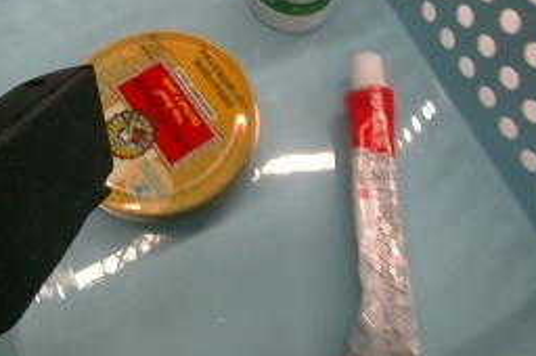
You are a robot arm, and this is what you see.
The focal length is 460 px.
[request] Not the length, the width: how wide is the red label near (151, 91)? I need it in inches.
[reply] 0.6 inches
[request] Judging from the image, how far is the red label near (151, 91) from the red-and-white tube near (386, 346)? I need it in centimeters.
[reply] 11.7 centimeters
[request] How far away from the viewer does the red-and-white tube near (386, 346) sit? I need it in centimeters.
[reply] 14.4 centimeters
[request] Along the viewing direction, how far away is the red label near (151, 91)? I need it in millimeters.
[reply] 163 millimeters
